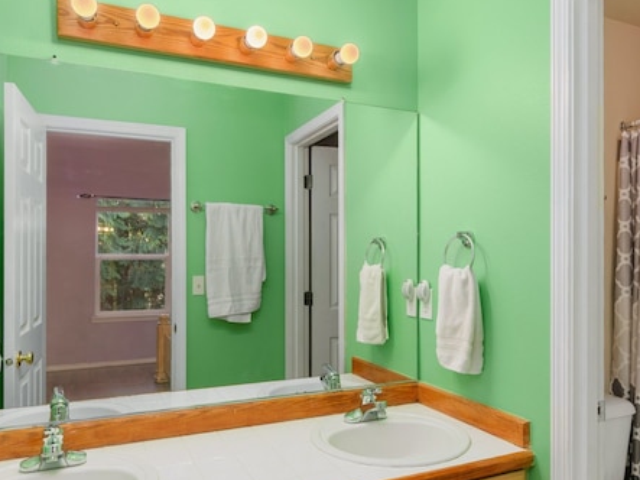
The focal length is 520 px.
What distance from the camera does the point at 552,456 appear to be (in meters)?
1.39

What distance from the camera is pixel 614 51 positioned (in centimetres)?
238

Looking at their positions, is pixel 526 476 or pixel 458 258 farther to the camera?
pixel 458 258

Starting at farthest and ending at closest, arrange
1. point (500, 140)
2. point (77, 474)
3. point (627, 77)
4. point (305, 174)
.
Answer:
1. point (627, 77)
2. point (305, 174)
3. point (500, 140)
4. point (77, 474)

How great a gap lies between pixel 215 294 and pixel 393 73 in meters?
1.06

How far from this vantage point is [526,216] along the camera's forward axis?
1.49 meters

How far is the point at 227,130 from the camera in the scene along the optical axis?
5.79 feet

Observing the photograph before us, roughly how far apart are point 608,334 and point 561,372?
1.06 m

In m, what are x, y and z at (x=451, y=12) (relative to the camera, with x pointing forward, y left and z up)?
(1.82, -0.46, 0.80)

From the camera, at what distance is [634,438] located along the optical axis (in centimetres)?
202

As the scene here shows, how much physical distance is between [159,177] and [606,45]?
2.08m

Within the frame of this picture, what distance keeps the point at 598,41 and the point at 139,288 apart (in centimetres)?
152

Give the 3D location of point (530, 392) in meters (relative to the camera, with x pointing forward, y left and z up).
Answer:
(1.47, -0.62, -0.44)

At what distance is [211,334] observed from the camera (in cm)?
175

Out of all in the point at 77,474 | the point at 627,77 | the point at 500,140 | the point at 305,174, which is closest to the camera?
the point at 77,474

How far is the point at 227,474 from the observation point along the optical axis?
1.31 m

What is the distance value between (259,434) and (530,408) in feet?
2.70

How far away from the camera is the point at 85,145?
159 cm

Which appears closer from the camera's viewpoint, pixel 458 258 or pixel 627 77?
pixel 458 258

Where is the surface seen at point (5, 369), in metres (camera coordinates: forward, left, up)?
(1.47, 0.88, -0.36)

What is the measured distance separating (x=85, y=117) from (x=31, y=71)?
0.18 metres

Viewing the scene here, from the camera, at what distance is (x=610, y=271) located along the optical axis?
7.36 ft
